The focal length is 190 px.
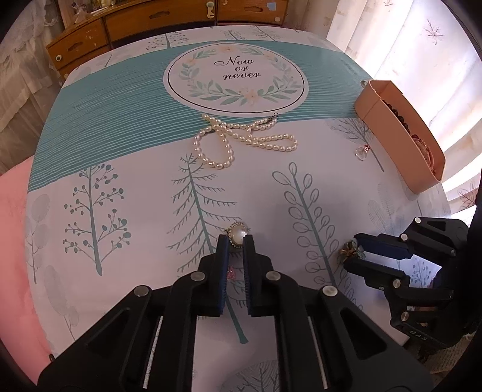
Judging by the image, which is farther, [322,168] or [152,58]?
[152,58]

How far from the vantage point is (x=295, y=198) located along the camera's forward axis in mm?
152

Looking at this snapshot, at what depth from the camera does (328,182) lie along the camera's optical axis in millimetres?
161

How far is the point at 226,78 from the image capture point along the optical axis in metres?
0.209

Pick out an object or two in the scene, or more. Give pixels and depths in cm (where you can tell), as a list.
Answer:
- white pearl necklace (241, 138)
- pink box (392, 142): 17.6 cm
- round pearl brooch (238, 232): 13.5 cm

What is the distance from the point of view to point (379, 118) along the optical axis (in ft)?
0.587

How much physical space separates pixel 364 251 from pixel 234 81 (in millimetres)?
243

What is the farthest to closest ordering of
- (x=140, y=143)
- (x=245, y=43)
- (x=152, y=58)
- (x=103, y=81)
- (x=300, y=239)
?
(x=245, y=43) → (x=152, y=58) → (x=103, y=81) → (x=140, y=143) → (x=300, y=239)

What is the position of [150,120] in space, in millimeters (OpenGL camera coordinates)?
(-92, 74, -174)

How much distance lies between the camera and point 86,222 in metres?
0.126

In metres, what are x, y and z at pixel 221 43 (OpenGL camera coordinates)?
(-0.026, 0.259, -0.257)

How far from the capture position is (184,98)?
0.623ft

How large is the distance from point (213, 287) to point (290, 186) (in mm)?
110

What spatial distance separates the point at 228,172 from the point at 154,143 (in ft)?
0.257

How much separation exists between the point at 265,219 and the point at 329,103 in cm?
18.9

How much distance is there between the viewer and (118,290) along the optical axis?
0.357 feet

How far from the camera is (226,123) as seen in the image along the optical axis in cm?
17.2

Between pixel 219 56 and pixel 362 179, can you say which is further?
pixel 219 56
